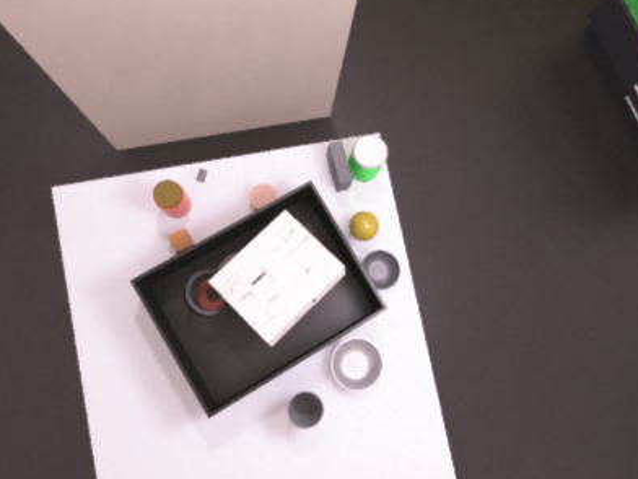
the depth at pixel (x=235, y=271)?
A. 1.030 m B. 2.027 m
A
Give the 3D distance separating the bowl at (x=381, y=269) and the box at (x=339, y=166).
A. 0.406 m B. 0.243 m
B
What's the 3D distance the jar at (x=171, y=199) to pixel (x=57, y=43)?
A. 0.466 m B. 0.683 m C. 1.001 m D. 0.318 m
A
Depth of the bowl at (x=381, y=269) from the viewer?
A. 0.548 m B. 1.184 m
B
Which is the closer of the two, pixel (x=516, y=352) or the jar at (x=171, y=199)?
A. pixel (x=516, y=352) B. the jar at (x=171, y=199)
B
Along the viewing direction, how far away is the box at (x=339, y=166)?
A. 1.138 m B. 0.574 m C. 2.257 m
A
